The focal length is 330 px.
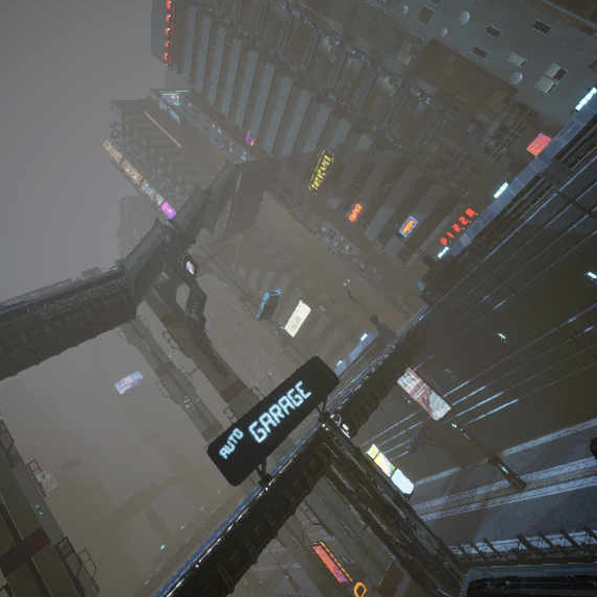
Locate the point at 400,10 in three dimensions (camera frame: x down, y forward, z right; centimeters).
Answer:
(-2648, 2996, 937)

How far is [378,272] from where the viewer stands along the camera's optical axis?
41.8 m

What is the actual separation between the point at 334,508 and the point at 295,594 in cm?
2077

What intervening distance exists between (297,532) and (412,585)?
1338cm

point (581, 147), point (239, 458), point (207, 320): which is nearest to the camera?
point (239, 458)

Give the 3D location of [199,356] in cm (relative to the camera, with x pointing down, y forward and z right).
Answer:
(519, 2993, -890)

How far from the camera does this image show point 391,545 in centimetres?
1975

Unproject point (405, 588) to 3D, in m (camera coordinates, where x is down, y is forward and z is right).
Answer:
(20.21, 24.16, 7.47)

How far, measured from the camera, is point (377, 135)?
35087mm

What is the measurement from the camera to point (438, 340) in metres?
27.5

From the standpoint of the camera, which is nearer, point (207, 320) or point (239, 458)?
point (239, 458)

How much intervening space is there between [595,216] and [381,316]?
127 ft

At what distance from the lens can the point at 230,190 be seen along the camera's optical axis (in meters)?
42.5

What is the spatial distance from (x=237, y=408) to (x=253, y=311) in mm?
21752

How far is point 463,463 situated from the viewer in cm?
3073

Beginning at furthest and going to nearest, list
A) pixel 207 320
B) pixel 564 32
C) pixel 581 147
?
pixel 207 320 → pixel 564 32 → pixel 581 147

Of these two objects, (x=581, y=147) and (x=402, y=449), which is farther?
(x=402, y=449)

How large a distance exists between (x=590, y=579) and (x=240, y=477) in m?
11.2

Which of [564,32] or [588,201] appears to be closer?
[588,201]

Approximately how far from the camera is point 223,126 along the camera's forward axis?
1957 inches

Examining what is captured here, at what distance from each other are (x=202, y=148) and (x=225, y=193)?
1341 inches

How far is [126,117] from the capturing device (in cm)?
6578

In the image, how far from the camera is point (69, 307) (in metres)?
22.9
